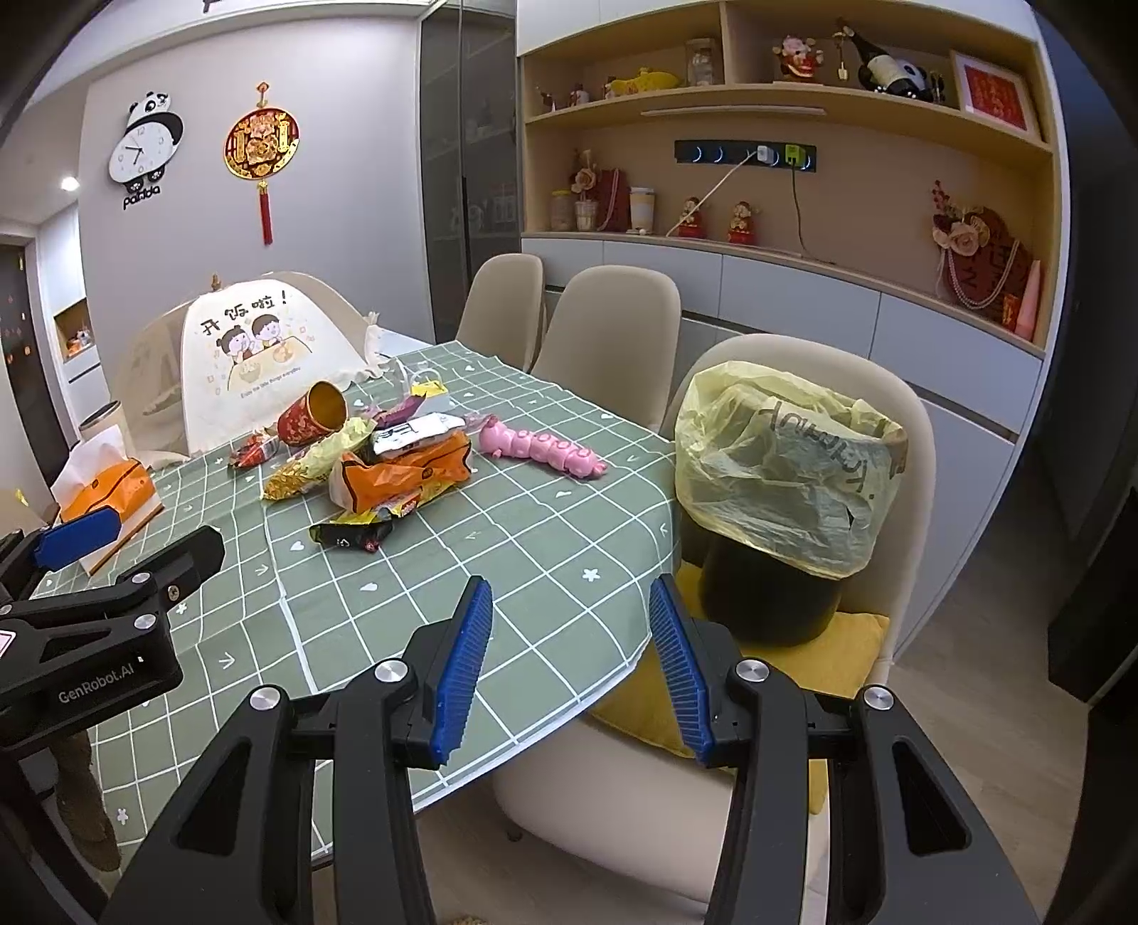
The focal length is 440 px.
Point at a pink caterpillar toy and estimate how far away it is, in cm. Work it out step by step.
Location: (499, 441)
Endpoints: (479, 432), (605, 471)
Apparent size = √((605 - 479)² + (471 - 432)²) = 132 px
Actual size ≈ 14.3 cm
Distance from the camera = focal length · actual size / apparent size = 440 · 14.3 / 132 = 47.7 cm
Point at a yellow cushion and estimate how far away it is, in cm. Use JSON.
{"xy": [836, 663], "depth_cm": 43.4}
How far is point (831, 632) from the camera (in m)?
0.462
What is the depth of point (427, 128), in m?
1.591
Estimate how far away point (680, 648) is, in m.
0.090
